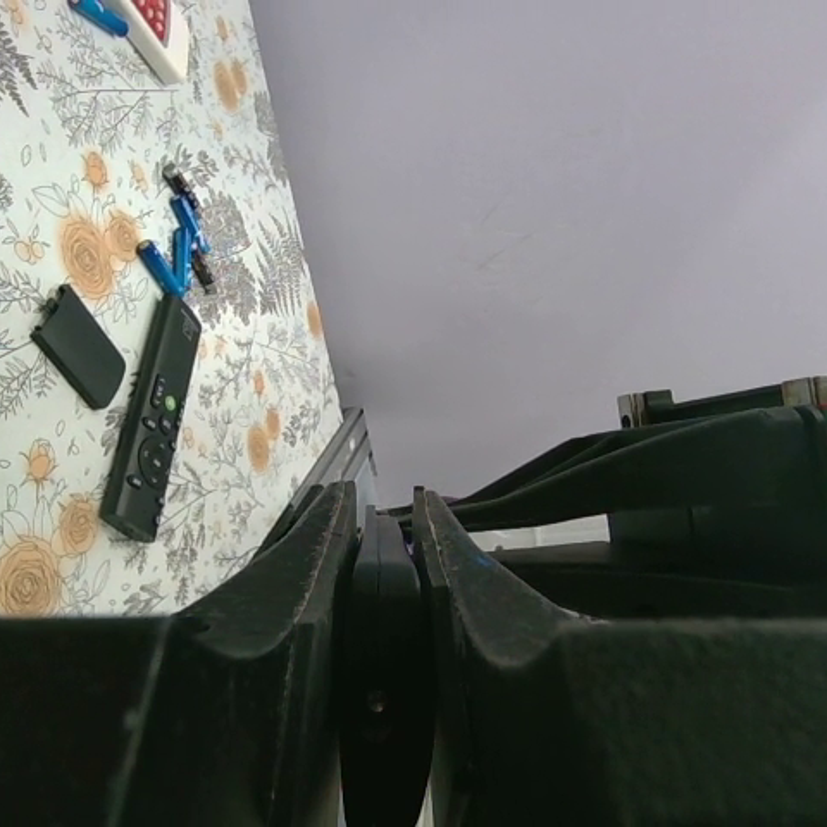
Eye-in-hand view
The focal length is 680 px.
**closest to cam between the small black battery cover at (69, 336) and the white remote at (166, 42)?
A) the small black battery cover
B) the white remote**
A

**what length is the small black battery cover at (69, 336)
A) 5.7 cm
B) 11.9 cm**
A

**Calculate the distance from the small black battery cover at (69, 336) to the white remote at (166, 42).
A) 5.6 cm
B) 47.2 cm
C) 23.2 cm
D) 11.4 cm**
C

